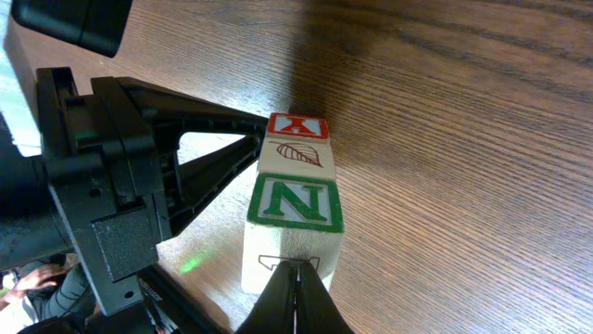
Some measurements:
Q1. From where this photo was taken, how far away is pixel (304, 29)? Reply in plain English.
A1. Judging by eye, pixel (304, 29) is 6.1 inches from the camera.

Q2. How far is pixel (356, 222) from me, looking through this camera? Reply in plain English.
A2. The picture puts pixel (356, 222) at a depth of 6.8 inches.

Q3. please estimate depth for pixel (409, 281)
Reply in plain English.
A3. The distance from the camera to pixel (409, 281) is 6.5 inches.

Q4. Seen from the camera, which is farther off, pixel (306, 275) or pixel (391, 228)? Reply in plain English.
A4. For pixel (306, 275) versus pixel (391, 228), the deeper object is pixel (391, 228).

